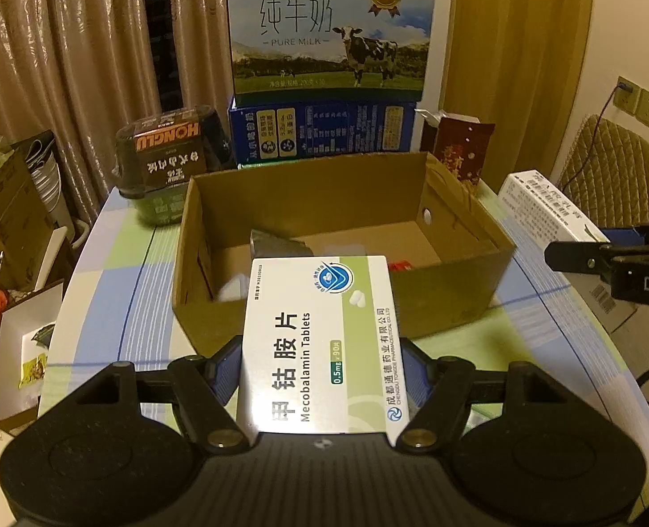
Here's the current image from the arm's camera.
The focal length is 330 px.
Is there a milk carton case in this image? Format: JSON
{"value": true}
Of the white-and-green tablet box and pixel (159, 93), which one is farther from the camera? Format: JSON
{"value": "pixel (159, 93)"}
